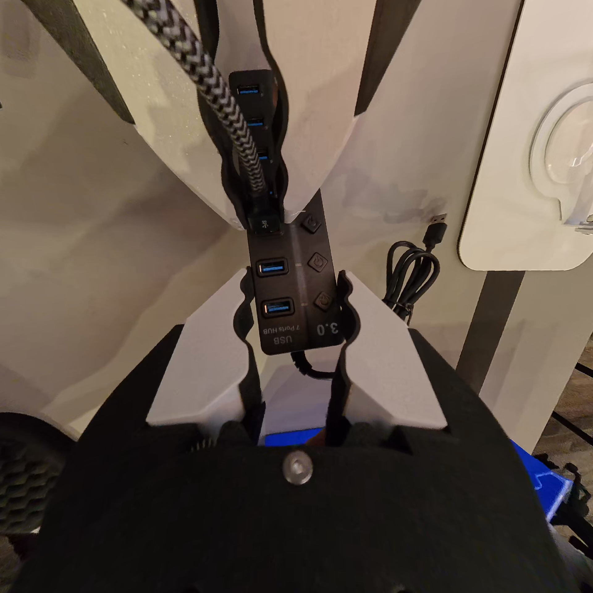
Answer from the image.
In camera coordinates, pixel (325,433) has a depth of 10 centimetres.
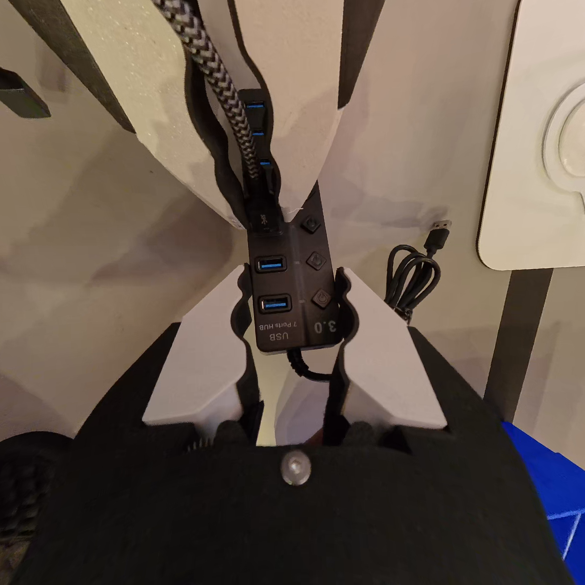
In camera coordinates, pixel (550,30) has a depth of 19 centimetres.
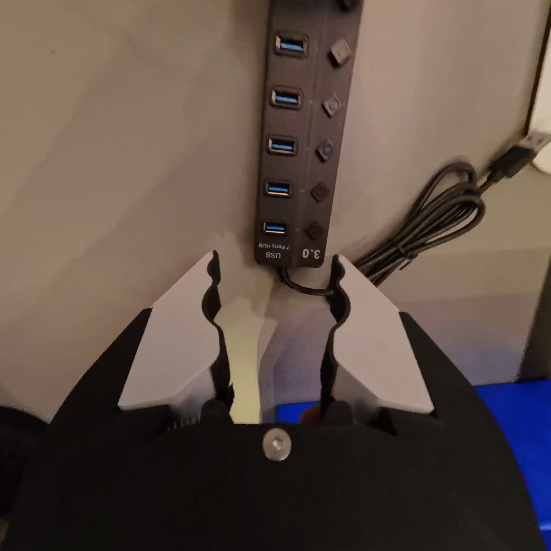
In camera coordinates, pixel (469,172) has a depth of 16 centimetres.
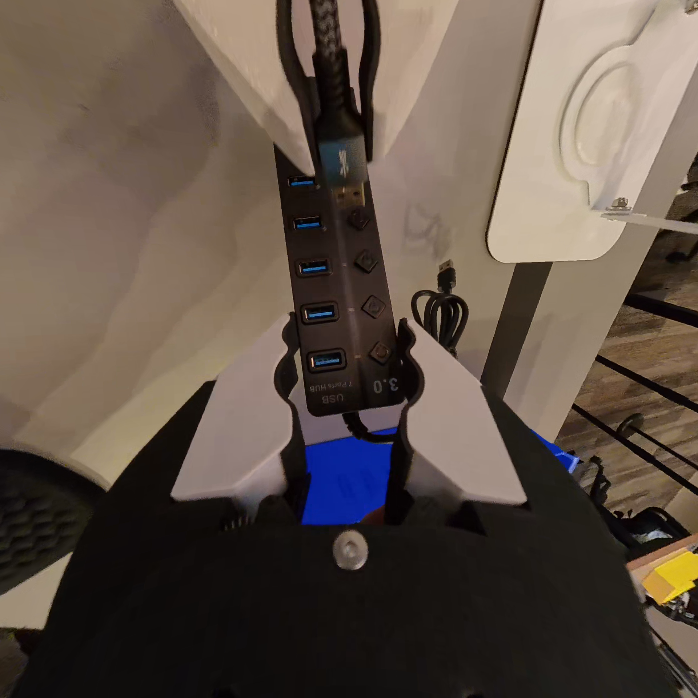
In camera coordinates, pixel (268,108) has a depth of 8 centimetres.
